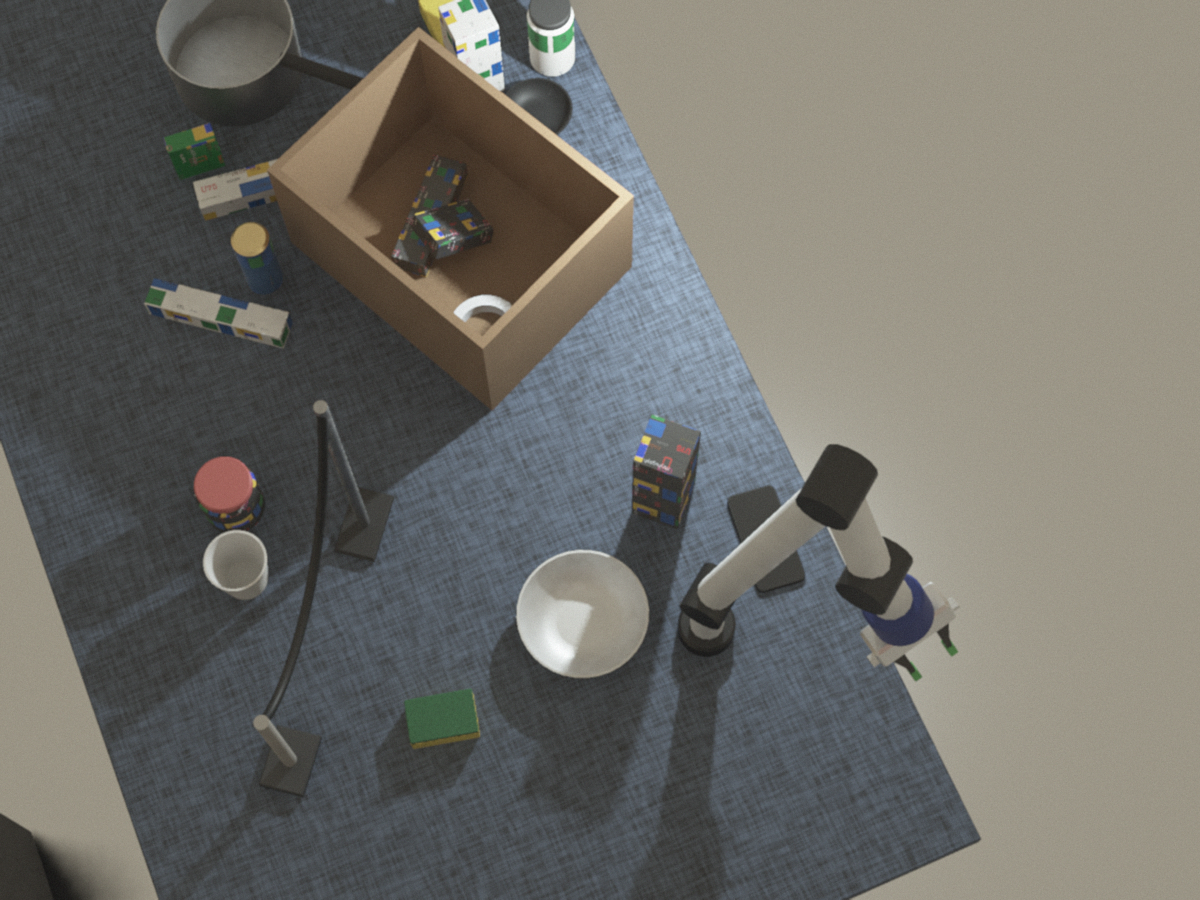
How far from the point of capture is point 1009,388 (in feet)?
12.470

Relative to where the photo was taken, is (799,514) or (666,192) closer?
(799,514)

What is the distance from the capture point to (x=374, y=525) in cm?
271.3

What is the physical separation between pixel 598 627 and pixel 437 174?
71.4 centimetres

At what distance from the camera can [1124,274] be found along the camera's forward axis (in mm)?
3884

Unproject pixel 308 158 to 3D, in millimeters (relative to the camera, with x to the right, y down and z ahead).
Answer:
(-403, -403, 2721)

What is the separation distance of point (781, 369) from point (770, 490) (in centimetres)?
111.0

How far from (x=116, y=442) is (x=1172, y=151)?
2.277 metres

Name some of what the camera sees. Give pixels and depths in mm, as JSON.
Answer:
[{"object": "can", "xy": [257, 258], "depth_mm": 2741}, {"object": "box", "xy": [218, 313], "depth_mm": 2801}]

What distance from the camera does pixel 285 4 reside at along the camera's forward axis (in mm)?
2897

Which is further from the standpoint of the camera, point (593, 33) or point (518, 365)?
point (593, 33)

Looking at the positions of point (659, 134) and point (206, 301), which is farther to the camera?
point (659, 134)

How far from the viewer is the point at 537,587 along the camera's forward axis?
8.754ft

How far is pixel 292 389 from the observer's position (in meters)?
2.800

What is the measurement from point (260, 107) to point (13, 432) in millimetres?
598

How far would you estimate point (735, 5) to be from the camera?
4.106m

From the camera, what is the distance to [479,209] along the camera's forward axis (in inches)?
113.99

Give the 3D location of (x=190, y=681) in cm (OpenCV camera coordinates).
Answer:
(-55.2, 31.2, 265.2)
